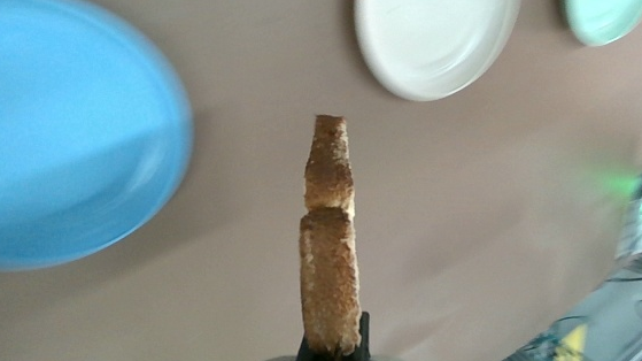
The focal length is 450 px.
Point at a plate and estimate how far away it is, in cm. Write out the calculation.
Pixel: (94, 112)
Endpoints: (94, 5), (94, 251)
Span in the image = 251 - 5 = 246 px
Actual span ≈ 19.0 cm
Depth = focal length × actual span / span in the image = 450 × 19.0 / 246 = 34.8 cm
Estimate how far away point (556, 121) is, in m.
0.666
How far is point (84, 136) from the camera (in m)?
0.335
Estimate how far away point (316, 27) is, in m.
0.411
